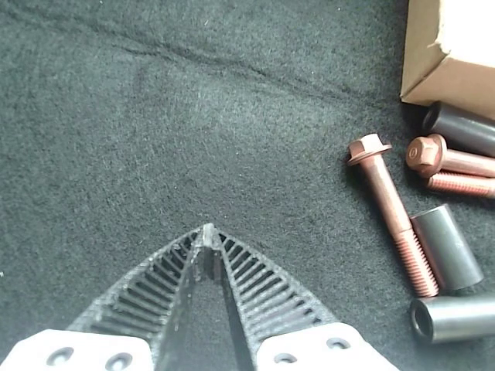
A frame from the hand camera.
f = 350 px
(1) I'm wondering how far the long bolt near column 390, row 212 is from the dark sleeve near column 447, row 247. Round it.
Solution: ~3 centimetres
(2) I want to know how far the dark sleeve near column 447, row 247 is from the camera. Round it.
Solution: ~15 centimetres
